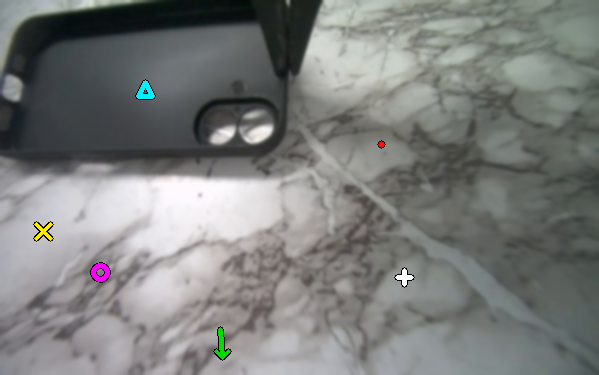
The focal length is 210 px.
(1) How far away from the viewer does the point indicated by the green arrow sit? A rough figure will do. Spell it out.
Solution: Seven centimetres.
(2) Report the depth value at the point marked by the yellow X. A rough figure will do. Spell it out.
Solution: Nine centimetres.
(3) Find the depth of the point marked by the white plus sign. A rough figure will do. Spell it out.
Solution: Seven centimetres.
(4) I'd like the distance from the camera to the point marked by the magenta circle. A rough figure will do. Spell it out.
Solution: Eight centimetres.
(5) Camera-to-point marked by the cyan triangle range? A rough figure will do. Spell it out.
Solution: Eleven centimetres.
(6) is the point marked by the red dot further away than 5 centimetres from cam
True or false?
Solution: True.
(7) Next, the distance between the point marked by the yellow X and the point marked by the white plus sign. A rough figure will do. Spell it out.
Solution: Fifteen centimetres.
